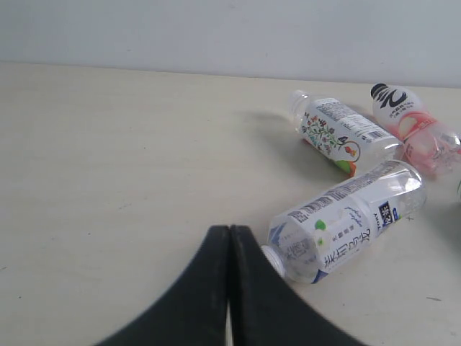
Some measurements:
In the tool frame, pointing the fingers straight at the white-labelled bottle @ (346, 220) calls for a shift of 10.0 cm to the right and 8.8 cm down.
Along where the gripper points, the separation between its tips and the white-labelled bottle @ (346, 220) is 16.9 cm.
